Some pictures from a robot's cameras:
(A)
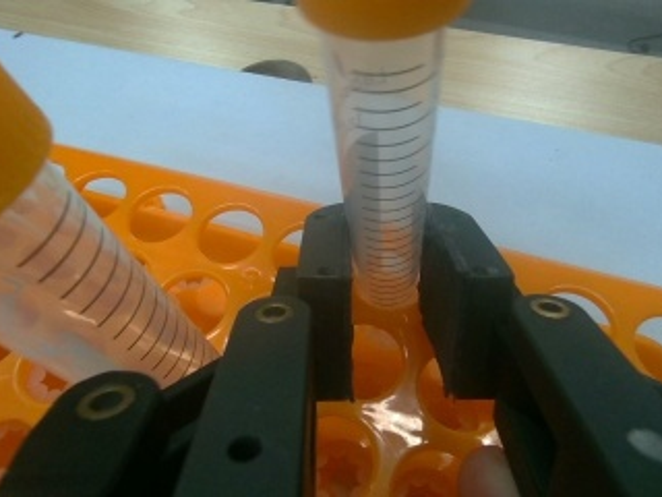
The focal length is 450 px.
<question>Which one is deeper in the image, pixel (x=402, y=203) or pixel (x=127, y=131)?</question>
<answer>pixel (x=127, y=131)</answer>
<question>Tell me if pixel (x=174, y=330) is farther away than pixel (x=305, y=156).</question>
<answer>No.</answer>
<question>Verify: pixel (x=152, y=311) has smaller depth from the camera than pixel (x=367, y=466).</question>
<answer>Yes.</answer>
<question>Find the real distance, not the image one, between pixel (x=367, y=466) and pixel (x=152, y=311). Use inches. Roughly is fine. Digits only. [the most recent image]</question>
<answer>2</answer>
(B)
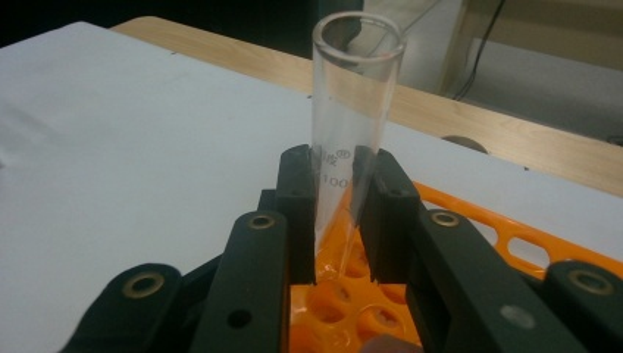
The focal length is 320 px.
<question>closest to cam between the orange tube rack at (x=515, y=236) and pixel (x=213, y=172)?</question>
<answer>orange tube rack at (x=515, y=236)</answer>
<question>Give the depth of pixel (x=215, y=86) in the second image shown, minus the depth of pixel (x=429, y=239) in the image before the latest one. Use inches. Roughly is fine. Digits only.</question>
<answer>10</answer>
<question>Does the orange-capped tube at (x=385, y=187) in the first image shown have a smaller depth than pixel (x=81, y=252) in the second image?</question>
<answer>Yes.</answer>
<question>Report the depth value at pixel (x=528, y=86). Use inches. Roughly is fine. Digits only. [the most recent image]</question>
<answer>62</answer>
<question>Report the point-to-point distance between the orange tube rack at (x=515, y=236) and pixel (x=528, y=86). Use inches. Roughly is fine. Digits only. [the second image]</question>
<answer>70</answer>
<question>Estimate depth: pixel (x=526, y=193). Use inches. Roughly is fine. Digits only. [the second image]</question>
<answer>9</answer>
